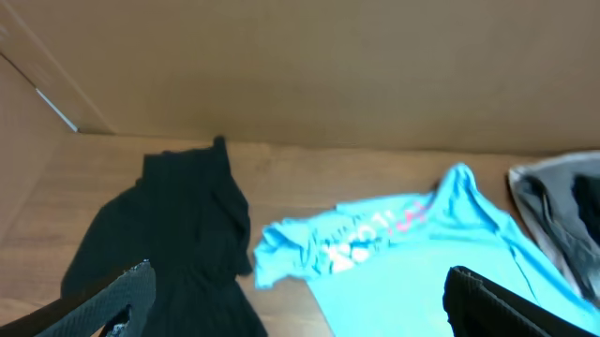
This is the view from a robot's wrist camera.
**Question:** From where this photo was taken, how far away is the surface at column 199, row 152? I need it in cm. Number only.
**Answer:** 70.4

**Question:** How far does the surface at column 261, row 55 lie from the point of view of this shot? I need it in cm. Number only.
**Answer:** 51.3

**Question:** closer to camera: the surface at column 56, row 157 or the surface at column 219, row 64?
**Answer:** surface at column 219, row 64

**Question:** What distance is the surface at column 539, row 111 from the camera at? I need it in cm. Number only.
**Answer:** 61.5

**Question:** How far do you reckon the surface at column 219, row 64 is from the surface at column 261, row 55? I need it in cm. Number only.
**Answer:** 7.7

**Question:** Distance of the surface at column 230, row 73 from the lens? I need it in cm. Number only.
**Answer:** 55.0

